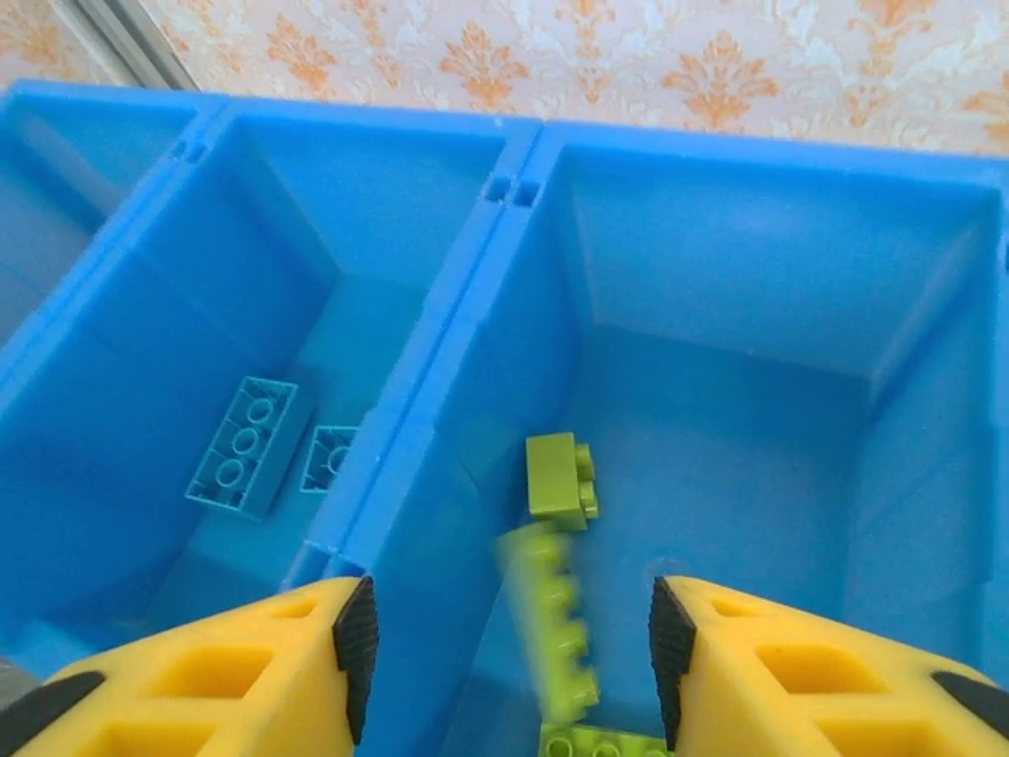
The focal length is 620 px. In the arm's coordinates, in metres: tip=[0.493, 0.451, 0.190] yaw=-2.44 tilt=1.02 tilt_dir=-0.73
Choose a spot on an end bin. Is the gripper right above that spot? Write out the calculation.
End bin: pixel (757, 300)
Going straight down, the gripper lands at: (608, 689)
Offset right in the picture: about 0.074 m
Offset up in the picture: about 0.138 m
Picture right, in the arm's axes = (cos(yaw), sin(yaw)) = (cos(-2.44), sin(-2.44)) = (-0.764, -0.645)
Picture up, in the arm's axes = (-sin(yaw), cos(yaw)) = (0.645, -0.764)
Move = offset right * picture right + offset up * picture up = 0.074 * (-0.764, -0.645) + 0.138 * (0.645, -0.764) = (0.032, -0.153) m
Target = tip + move = (0.493, 0.451) + (0.032, -0.153) = (0.525, 0.298) m
Length of the move = sqrt(0.032^2 + (-0.153)^2) = 0.156 m
Lined up (within 0.02 m)? 0.156 >= 0.02, so no
